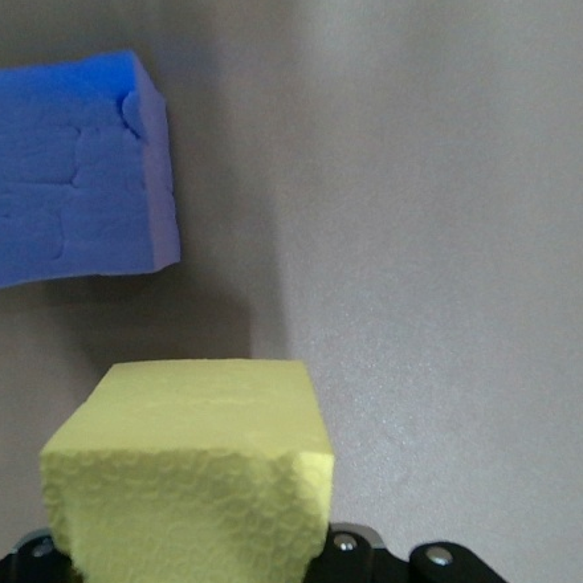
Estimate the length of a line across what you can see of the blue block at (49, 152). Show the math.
Actual size ≈ 5.9 cm
Endpoints: (40, 66), (64, 276)
Size in pixels = √((64 - 40)² + (276 - 66)²) = 211 px
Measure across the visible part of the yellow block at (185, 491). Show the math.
Actual size ≈ 5.7 cm
Endpoints: (44, 491), (330, 491)
Size in pixels = 330 - 44 = 286 px
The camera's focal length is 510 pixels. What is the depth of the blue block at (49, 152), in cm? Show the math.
Distance = focal length × actual size / size in pixels = 510 × 5.9 / 211 = 14.3 cm
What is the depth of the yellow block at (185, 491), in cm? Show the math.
Distance = focal length × actual size / size in pixels = 510 × 5.7 / 286 = 10.2 cm
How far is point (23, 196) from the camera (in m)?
0.146
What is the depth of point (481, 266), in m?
0.204
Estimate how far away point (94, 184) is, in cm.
14.5
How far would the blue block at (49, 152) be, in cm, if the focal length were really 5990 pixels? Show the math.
Distance = focal length × actual size / size in pixels = 5990 × 5.9 / 211 = 167.5 cm
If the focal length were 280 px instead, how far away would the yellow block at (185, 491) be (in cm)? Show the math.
Distance = focal length × actual size / size in pixels = 280 × 5.7 / 286 = 5.6 cm
